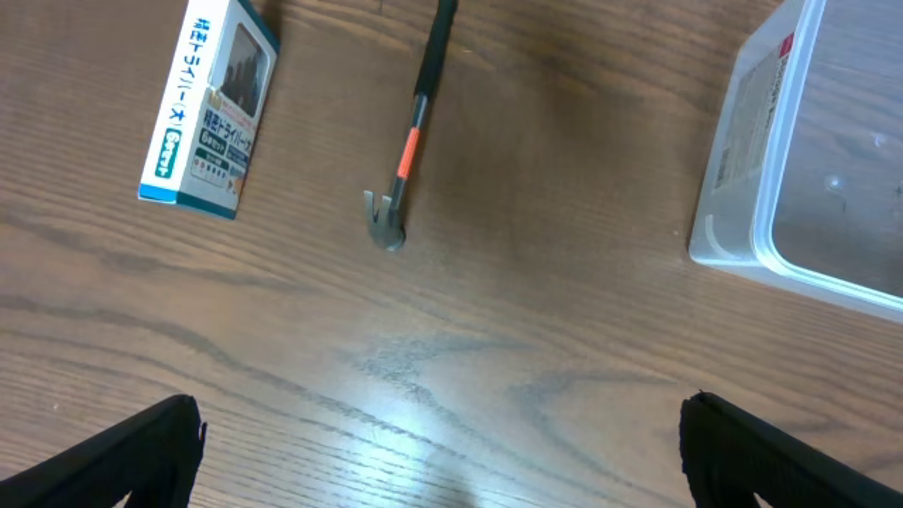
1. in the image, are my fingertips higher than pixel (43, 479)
yes
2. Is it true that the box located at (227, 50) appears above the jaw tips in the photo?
yes
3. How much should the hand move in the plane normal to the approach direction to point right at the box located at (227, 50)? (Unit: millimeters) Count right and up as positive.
(-131, 63)
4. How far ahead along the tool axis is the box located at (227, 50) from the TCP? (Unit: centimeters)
21.7
